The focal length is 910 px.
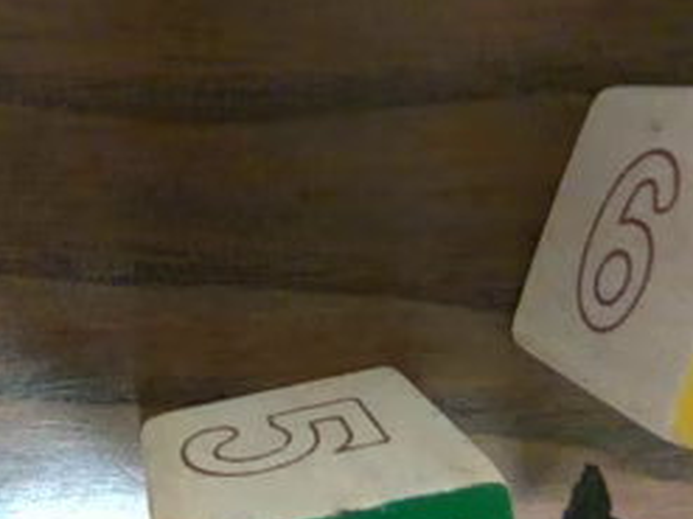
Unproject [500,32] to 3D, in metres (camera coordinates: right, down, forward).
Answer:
(0.016, -0.024, 0.103)

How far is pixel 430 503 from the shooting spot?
77mm

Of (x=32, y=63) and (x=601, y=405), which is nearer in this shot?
(x=32, y=63)

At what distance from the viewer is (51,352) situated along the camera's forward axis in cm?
9.6

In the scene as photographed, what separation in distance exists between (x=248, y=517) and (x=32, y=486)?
3.5cm

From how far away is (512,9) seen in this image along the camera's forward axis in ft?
0.337

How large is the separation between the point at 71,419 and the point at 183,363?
14 millimetres

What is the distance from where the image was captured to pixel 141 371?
0.099m

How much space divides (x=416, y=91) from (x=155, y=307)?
0.036 m

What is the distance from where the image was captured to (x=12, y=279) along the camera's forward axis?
93 mm

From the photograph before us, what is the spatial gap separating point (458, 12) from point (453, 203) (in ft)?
0.066

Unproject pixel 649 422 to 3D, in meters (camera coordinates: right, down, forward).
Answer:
(0.025, 0.014, 0.084)

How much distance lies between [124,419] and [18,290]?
0.062ft

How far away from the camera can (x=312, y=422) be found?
0.093 meters

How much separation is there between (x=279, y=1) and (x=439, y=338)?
4.1 cm

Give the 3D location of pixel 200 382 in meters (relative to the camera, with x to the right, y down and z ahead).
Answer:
(-0.016, 0.014, 0.101)

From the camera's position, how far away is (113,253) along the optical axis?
0.096 metres

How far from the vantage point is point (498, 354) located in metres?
0.110

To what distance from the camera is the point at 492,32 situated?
0.337 feet
